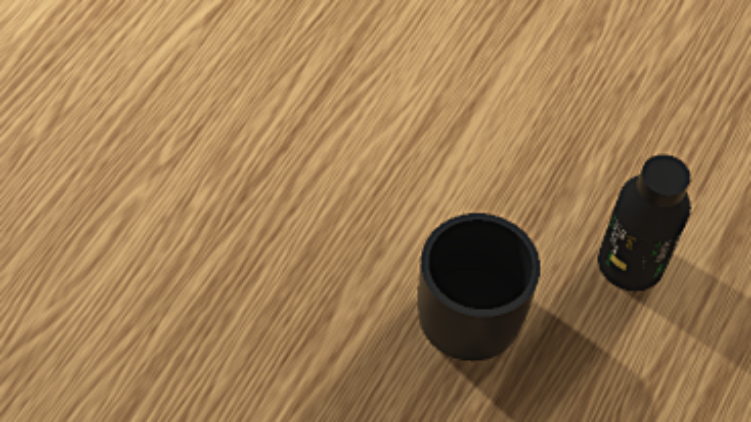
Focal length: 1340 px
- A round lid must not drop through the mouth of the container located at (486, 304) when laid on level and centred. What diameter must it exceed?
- 0.06m.
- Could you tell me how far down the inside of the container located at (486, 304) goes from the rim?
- 0.06m.
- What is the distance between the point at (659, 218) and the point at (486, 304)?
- 0.13m.
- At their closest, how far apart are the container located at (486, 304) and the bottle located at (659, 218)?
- 0.06m.
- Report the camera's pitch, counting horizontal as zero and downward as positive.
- 57 degrees.
